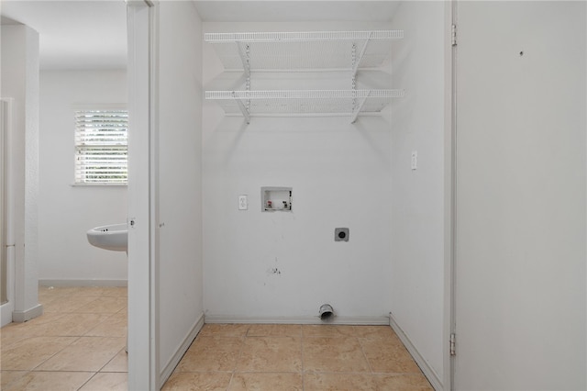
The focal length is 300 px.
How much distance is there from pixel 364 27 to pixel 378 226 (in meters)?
1.63

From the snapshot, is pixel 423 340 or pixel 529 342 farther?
pixel 423 340

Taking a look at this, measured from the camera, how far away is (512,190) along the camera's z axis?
107 centimetres

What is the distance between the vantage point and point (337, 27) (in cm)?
242

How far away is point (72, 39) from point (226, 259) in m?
2.46

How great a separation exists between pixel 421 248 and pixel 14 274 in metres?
3.21

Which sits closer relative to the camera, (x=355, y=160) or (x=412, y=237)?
(x=412, y=237)

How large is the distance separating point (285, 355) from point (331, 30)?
2.45m

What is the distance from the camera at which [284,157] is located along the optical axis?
246cm

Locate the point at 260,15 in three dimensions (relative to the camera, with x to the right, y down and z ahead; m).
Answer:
(-0.25, -1.40, 2.32)

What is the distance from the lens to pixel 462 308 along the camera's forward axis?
55.3 inches

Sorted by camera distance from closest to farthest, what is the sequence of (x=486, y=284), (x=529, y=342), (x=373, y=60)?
(x=529, y=342) < (x=486, y=284) < (x=373, y=60)

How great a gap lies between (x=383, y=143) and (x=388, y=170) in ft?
0.72

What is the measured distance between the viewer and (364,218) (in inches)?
96.7

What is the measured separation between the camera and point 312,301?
246 cm

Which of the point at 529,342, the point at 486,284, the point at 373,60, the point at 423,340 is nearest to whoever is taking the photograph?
the point at 529,342

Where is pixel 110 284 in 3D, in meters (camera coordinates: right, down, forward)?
(-2.10, 1.02, 3.41)

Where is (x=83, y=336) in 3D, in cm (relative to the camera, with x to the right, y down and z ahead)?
(-157, 105, 223)

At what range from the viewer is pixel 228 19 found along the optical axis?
7.85 ft

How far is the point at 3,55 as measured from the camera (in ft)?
8.19

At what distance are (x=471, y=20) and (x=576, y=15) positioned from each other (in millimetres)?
533

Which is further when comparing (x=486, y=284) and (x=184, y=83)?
(x=184, y=83)

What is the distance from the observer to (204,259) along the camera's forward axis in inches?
96.6
